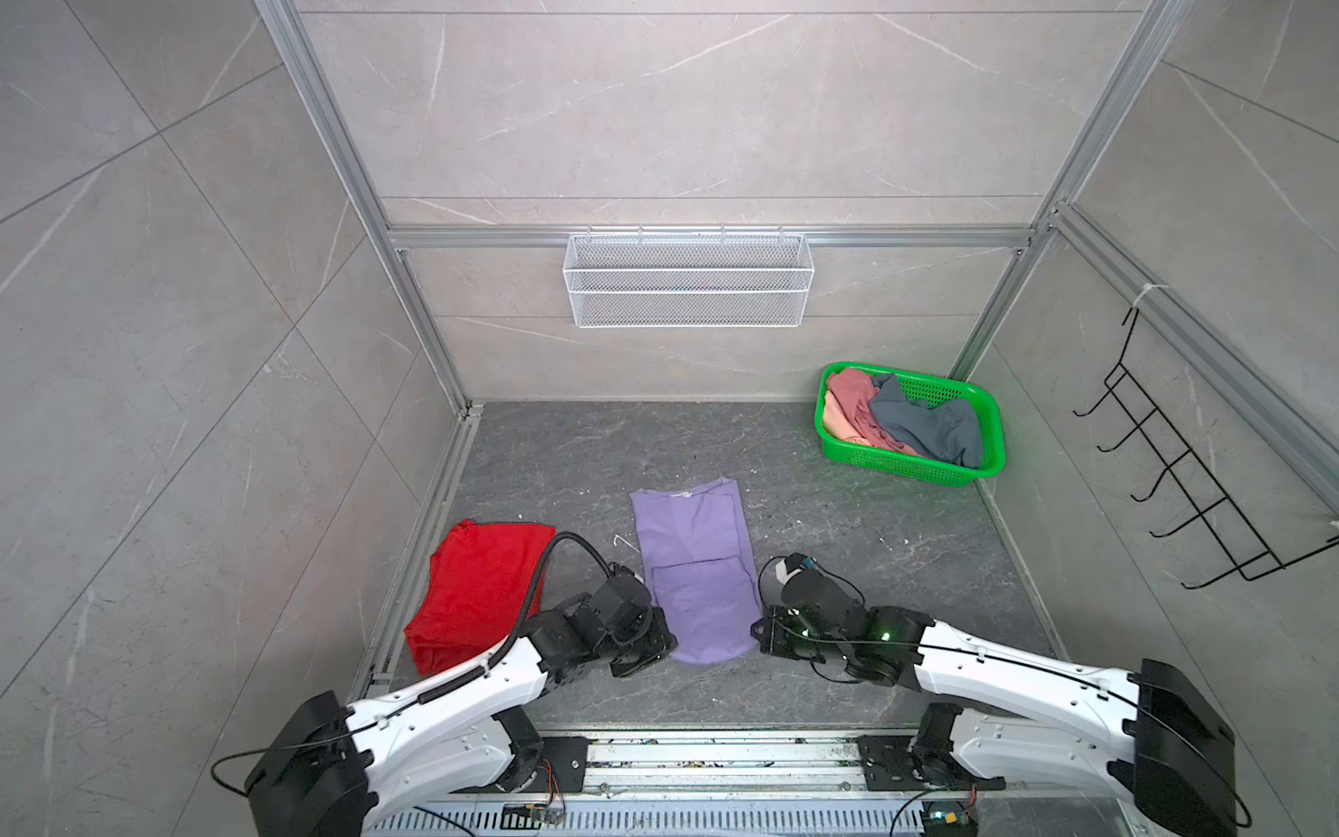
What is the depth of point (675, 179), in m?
0.863
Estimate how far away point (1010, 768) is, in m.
0.578
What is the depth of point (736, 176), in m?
0.862
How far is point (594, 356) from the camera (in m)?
1.168
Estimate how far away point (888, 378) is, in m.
1.143
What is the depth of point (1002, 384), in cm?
107.2
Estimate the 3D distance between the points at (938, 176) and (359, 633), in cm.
128.2
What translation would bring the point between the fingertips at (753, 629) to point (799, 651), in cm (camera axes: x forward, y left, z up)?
-11.3, -4.6, 1.2
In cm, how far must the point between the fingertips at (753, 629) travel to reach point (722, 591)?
13.3
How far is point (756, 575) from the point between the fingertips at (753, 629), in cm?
14.5
